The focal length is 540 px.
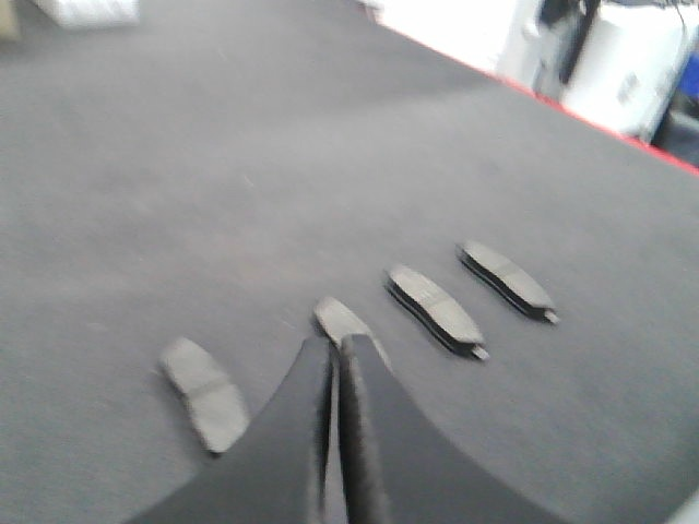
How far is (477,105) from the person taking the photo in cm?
89.8

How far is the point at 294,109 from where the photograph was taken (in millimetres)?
783

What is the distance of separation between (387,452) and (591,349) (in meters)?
0.444

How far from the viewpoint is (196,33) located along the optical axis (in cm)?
99.9

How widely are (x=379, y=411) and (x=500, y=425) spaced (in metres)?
0.335

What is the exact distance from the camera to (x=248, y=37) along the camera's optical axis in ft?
3.335

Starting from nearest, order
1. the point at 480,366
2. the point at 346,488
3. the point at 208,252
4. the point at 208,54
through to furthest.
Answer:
the point at 346,488 < the point at 480,366 < the point at 208,252 < the point at 208,54

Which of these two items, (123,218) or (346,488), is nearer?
(346,488)

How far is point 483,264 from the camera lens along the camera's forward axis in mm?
516

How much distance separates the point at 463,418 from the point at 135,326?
251 millimetres

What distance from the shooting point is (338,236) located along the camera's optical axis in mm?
541

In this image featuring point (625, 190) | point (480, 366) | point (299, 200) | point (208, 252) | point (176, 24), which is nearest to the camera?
point (480, 366)

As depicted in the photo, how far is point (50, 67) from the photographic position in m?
0.786

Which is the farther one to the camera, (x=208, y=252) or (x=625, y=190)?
(x=625, y=190)

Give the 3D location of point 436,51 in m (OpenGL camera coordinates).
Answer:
(0.203, 0.387, -1.109)

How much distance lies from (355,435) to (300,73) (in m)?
0.879

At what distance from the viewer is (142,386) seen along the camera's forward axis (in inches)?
14.58

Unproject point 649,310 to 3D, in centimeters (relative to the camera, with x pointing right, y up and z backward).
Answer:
(29.5, -6.5, -51.7)

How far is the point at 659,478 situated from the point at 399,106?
61.5cm

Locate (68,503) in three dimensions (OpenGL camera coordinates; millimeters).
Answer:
(-150, -146, -305)

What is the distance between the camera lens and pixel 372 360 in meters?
0.111

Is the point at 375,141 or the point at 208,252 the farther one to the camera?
the point at 375,141

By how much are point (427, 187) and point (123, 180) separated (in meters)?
0.341
